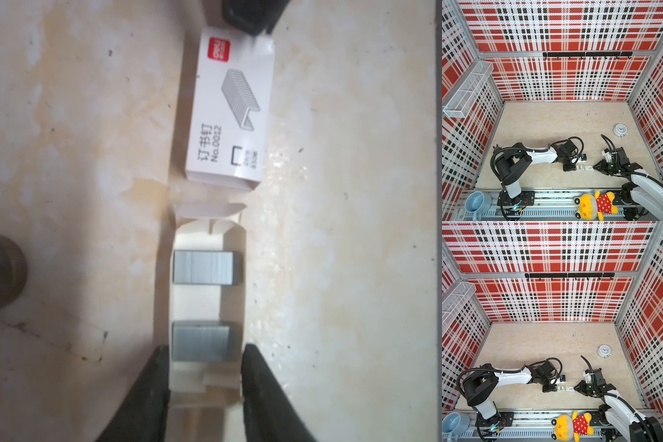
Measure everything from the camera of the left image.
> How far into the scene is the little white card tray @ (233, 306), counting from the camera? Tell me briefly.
I'd say 95 millimetres.
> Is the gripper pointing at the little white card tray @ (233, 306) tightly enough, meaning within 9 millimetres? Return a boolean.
false
